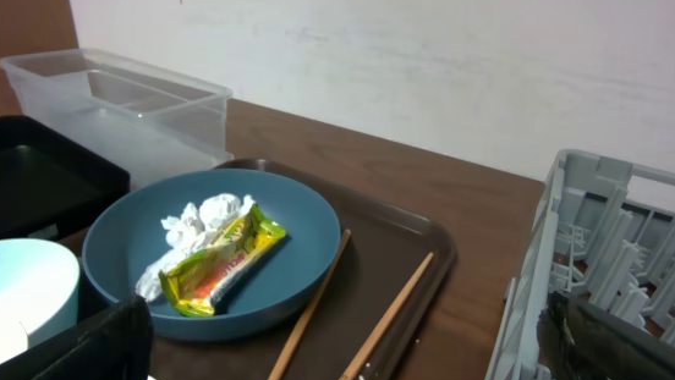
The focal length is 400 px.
Question: What's the straight distance from the plate seen at [124, 241] over to the spot at [561, 109]?
Answer: 21.0 inches

Question: How far does the plate seen at [124, 241] lie from the point of view of this shot?
Answer: 13.4 inches

Question: With the spot at [657, 42] as zero, what's the depth of the spot at [561, 109]?
Answer: 2.8 inches

Question: Check whether the distance from the camera to the spot at [608, 144] is below 30 inches. True or false?
Answer: True

Question: Guess how far the spot at [323, 359] is from the lens.
Answer: 11.1 inches

Question: please estimate depth for the spot at [140, 207]
Answer: 14.4 inches

Question: I want to know how far the spot at [362, 356] is from the camera.
Answer: 11.2 inches

